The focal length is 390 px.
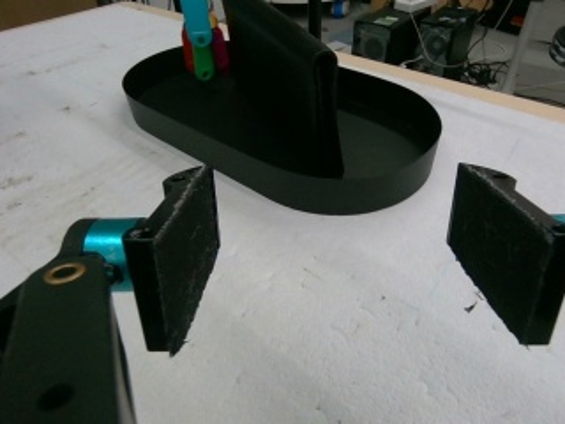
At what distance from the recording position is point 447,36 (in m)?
1.519

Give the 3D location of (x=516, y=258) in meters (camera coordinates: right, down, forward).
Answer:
(0.050, 0.010, 0.079)

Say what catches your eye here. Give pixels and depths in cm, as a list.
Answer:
- tray (398, 177): 23.6 cm
- tags (202, 45): 35.6 cm

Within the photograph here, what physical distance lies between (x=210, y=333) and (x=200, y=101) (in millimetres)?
255

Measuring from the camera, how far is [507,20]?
2142 millimetres

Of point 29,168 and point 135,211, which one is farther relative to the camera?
point 29,168

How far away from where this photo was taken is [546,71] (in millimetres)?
1855

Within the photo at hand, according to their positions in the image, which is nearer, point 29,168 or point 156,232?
point 156,232

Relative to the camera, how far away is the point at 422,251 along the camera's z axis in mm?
221

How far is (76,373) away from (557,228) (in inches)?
3.29

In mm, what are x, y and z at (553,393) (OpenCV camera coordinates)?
(116, 78, 158)

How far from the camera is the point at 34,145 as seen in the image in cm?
33.2

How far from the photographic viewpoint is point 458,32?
155.5 cm

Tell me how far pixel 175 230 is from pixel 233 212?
6.78 inches

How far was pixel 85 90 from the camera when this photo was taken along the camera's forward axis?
411 mm

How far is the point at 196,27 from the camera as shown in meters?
0.345

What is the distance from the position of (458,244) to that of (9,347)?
10.5 centimetres

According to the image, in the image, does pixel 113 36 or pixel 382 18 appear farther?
pixel 382 18
